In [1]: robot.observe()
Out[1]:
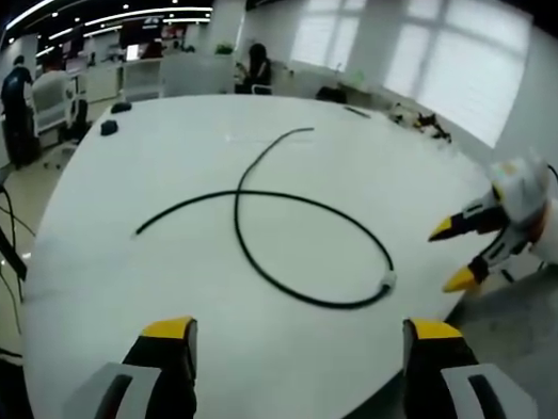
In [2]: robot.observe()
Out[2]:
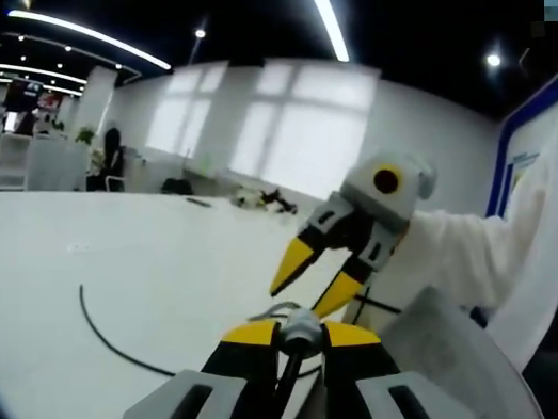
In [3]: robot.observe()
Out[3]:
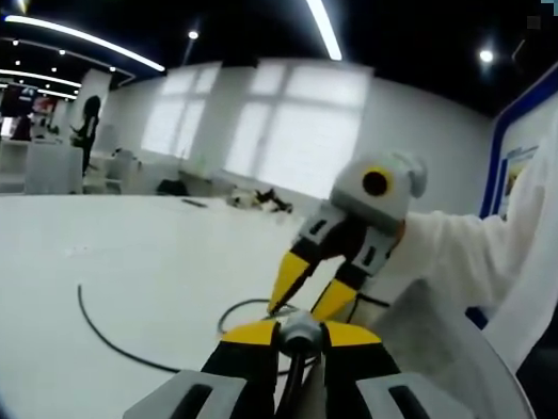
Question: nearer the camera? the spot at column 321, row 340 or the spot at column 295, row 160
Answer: The spot at column 321, row 340.

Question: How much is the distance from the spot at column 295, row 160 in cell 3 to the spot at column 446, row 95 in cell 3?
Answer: About 80.4 inches.

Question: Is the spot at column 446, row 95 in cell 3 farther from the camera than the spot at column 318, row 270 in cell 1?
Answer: Yes.

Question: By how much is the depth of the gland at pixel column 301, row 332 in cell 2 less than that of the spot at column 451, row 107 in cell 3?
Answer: 68.8 inches.

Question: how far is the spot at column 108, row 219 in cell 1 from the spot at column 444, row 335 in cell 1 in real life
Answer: About 16.2 inches.

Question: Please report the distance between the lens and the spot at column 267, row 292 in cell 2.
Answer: About 22.2 inches.

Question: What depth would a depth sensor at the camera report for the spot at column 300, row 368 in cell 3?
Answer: About 3.4 inches.

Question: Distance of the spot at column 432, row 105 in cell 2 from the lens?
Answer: About 76.1 inches.

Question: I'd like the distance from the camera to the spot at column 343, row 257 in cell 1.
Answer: About 12.4 inches.

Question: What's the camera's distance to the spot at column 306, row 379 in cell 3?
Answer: About 11.5 inches.

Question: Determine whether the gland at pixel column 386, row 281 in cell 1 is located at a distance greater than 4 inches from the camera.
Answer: Yes.

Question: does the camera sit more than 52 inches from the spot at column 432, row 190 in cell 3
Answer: Yes.

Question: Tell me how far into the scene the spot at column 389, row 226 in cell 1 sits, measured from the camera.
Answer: About 15.5 inches.

